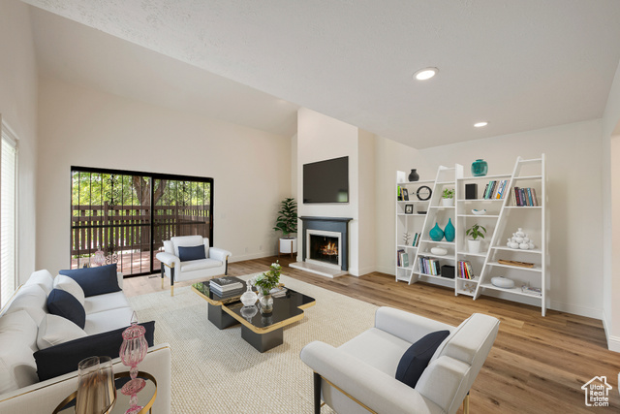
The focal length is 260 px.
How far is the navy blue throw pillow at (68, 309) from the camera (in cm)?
186.5
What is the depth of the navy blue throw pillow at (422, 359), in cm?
123.8
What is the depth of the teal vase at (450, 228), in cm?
402.0
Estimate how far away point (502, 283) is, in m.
3.424
